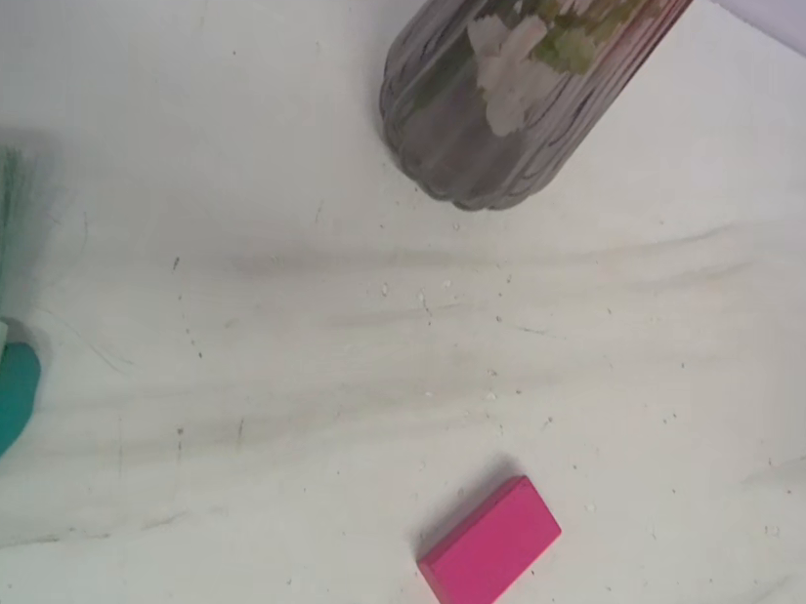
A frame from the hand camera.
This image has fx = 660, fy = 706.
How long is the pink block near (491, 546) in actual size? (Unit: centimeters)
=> Around 6.2cm, longest side.
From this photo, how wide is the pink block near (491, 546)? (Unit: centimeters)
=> It measures about 3.2cm.
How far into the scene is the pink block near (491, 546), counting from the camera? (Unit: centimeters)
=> It's roughly 28.1cm from the lens.
